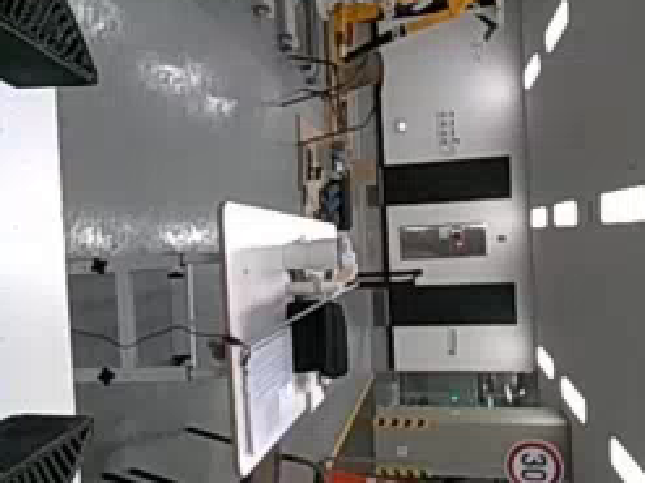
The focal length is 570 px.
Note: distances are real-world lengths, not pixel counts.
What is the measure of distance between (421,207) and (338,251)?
7649mm

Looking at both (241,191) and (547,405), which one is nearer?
(241,191)

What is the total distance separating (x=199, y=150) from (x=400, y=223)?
659.5cm

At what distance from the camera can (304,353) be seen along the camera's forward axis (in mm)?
1570

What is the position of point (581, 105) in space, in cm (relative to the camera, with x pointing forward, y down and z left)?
(614.7, -145.5, -276.0)

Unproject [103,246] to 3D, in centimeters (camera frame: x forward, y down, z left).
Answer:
(201.0, 1.9, 79.3)

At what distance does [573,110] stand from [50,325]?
6846mm

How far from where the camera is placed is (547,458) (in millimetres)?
4604

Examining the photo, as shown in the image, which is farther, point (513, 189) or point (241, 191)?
point (513, 189)

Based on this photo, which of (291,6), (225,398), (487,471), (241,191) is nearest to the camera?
(225,398)

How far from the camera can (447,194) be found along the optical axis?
8.923 metres

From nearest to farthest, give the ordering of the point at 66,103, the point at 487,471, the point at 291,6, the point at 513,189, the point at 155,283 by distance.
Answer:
the point at 66,103 → the point at 155,283 → the point at 291,6 → the point at 487,471 → the point at 513,189

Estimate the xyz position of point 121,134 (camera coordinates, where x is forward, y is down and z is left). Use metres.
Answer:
(2.165, -0.415, 0.780)

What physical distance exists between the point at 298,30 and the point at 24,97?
14.946ft

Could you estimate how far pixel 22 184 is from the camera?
52.8 cm

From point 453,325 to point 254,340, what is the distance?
8.429 m

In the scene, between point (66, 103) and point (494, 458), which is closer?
point (66, 103)

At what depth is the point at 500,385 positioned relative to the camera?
9.391 metres

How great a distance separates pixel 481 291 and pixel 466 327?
2.187 feet

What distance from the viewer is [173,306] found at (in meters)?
2.381

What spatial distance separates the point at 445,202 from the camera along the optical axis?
895.8 centimetres

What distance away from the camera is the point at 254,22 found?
3816mm

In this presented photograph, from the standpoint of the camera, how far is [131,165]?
2222mm
